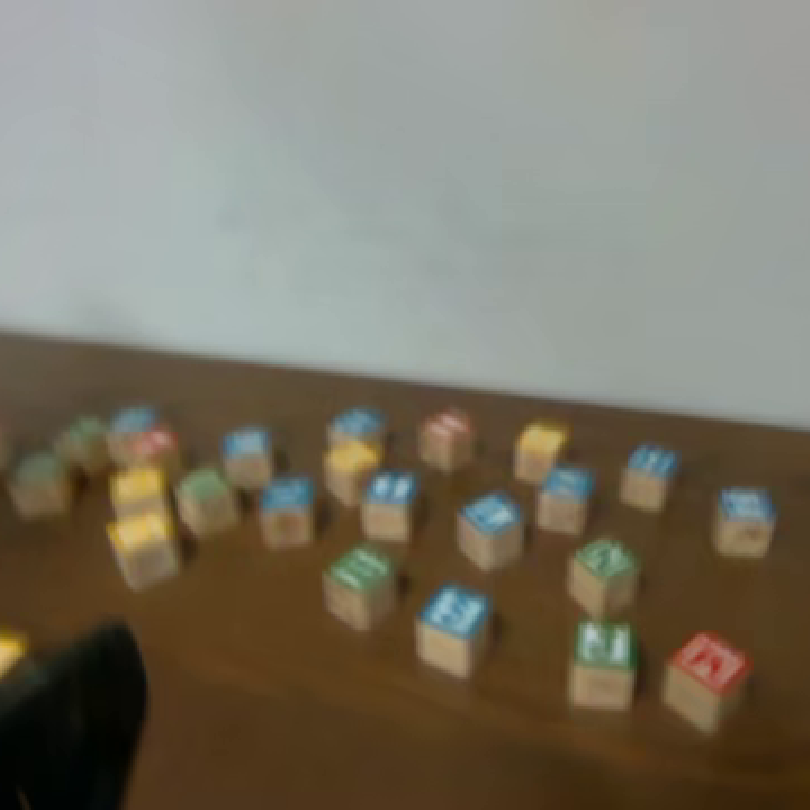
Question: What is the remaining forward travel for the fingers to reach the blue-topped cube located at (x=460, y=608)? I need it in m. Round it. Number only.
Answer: 0.25

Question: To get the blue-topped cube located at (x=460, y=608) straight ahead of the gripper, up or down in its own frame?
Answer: down

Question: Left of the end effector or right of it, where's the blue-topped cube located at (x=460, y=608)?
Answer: left

